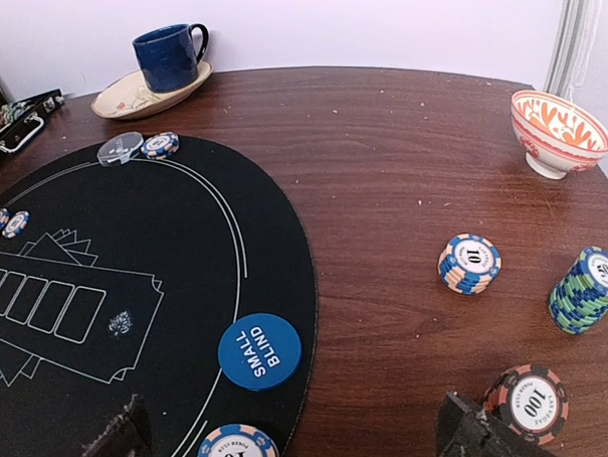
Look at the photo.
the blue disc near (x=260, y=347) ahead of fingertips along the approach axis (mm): 86
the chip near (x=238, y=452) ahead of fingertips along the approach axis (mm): 28
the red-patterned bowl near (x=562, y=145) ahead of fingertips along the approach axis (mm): 171
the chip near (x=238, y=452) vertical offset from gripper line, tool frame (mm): down: 67
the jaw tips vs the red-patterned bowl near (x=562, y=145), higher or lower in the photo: lower
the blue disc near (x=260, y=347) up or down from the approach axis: down
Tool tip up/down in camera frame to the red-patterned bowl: up
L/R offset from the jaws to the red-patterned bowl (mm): right: 228
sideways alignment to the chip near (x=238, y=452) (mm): left: 28
